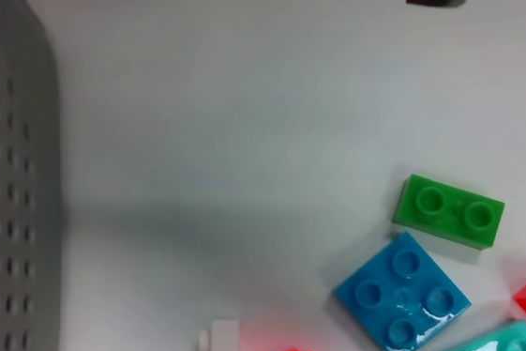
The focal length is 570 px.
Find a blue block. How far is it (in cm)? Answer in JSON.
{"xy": [401, 297], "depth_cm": 18.3}
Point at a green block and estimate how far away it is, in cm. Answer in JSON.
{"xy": [451, 213], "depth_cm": 18.6}
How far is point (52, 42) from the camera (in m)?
0.21
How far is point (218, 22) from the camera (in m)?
0.21
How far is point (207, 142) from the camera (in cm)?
20.3
